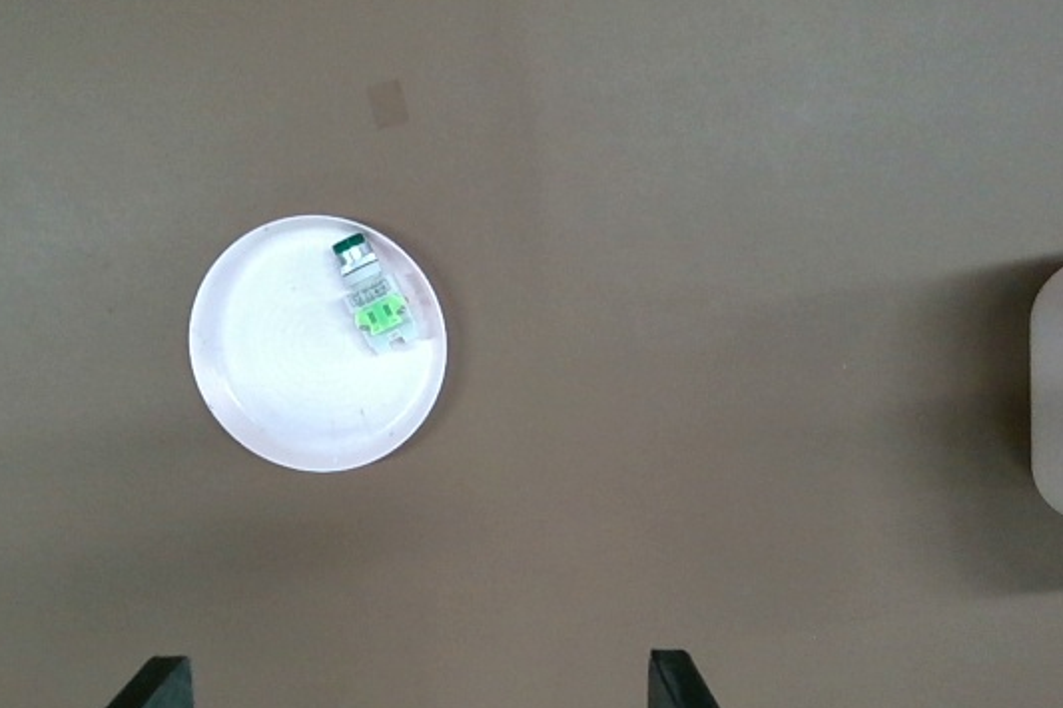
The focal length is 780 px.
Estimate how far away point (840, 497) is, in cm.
58.3
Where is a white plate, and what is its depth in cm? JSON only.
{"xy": [290, 377], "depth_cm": 57.0}
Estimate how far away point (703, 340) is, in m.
0.56
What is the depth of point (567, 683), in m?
0.61
